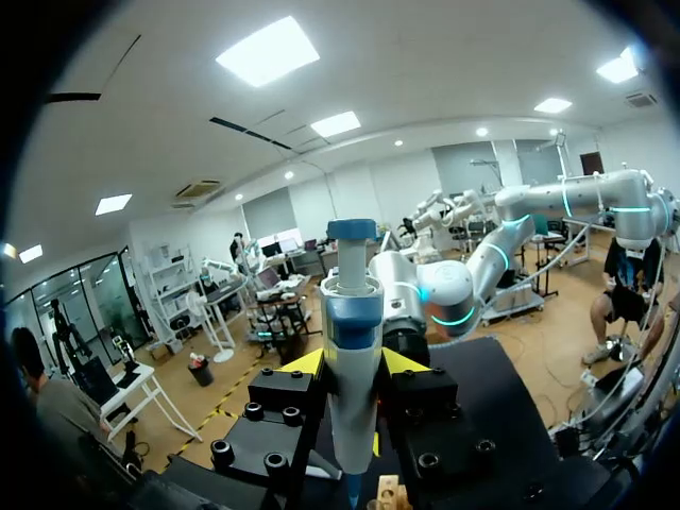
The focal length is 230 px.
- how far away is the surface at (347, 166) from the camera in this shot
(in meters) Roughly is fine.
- 4.96 meters
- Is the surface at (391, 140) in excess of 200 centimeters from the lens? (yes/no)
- yes
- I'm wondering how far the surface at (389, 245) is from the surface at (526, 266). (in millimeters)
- 2372 millimeters
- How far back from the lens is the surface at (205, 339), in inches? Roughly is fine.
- 125 inches
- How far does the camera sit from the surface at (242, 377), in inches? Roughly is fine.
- 80 inches
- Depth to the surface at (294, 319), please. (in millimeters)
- 2925 millimeters
